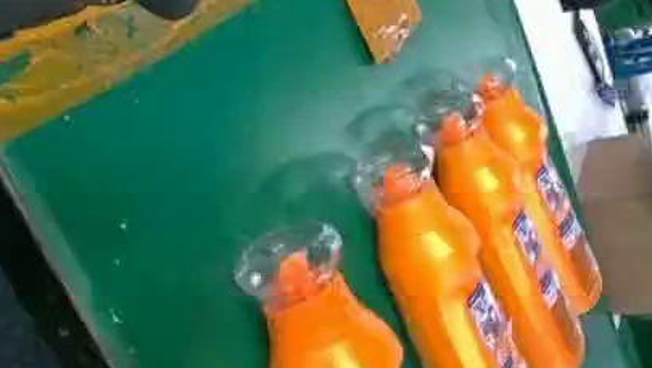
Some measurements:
### Calculate the distance from the yellow sheet at (129, 29) to pixel (269, 290). I need it in meters.
0.161 m

### What's the z-distance of the yellow sheet at (129, 29) from the camera (meters)?
0.354 m

### distance from camera to pixel (309, 298) (meters)?
0.400 m

### What is the distance between the camera and pixel (280, 230) (meters)?
0.424 m

### Estimate the camera's range to pixel (269, 290). I need it in meters.
0.395 m

### How far is pixel (58, 114) to pixel (309, 298) (meters)?
0.172 m

